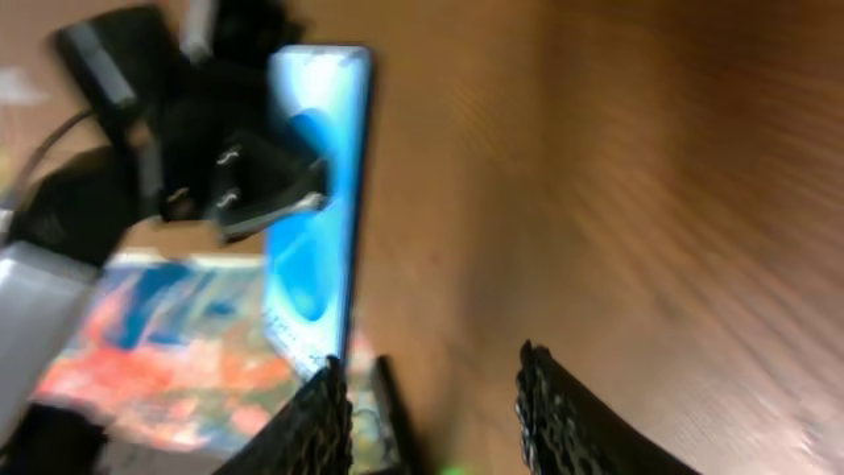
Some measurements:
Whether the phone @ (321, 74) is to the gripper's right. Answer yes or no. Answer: no
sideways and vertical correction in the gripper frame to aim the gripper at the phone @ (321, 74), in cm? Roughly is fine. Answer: left 4 cm, up 6 cm
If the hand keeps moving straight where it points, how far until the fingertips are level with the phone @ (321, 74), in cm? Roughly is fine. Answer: 12 cm
